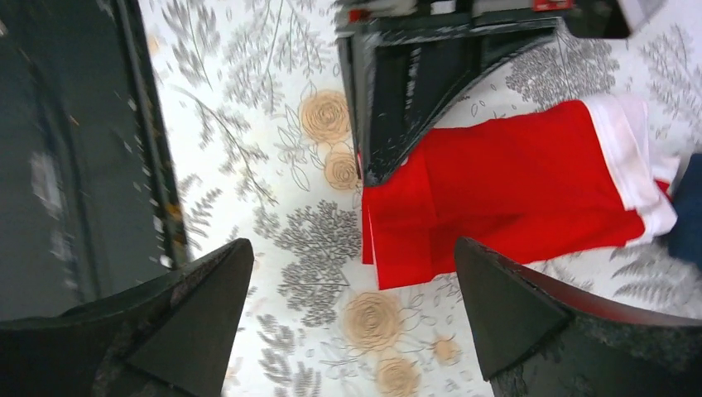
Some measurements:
The red cloth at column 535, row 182 sits 13.8 cm from the gripper's fingertips.
